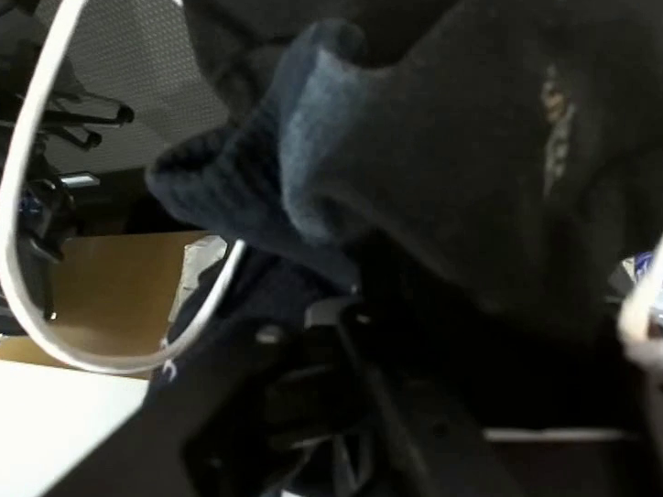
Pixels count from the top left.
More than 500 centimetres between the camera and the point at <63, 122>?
no
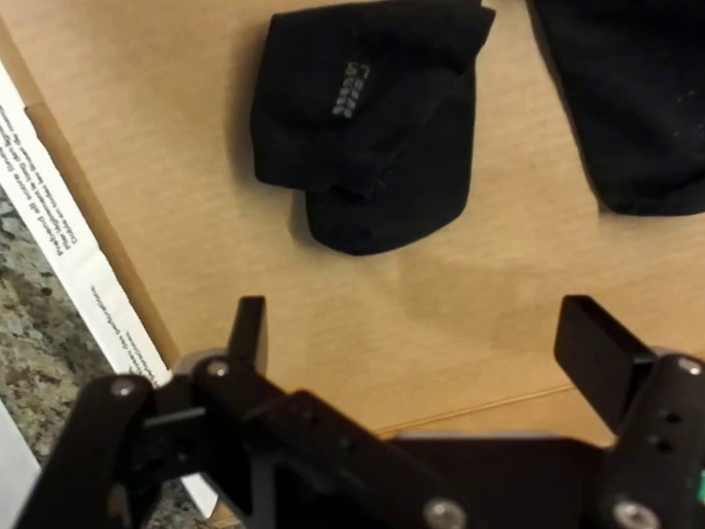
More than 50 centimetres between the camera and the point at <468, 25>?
no
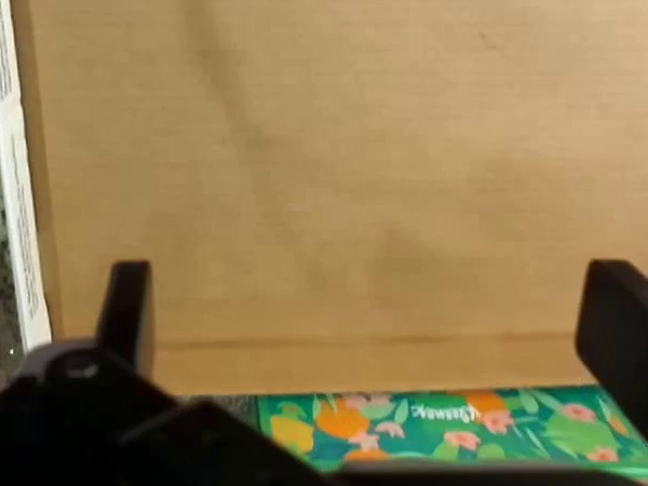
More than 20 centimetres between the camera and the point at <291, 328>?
yes
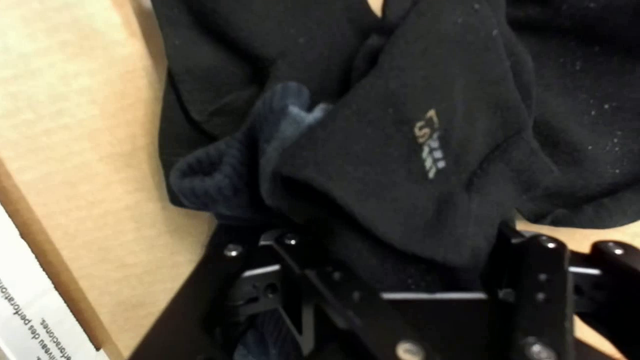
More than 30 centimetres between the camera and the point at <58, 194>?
no
